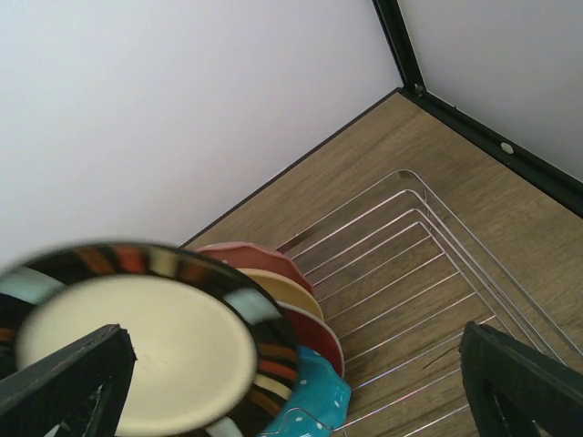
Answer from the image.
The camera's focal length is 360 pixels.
depth reading for the surface at [553, 89] = 0.393 metres
more distant of the surface at [67, 276] / the surface at [195, 35] = the surface at [195, 35]
straight-line distance the surface at [195, 35] to the surface at [370, 218] = 0.398 metres
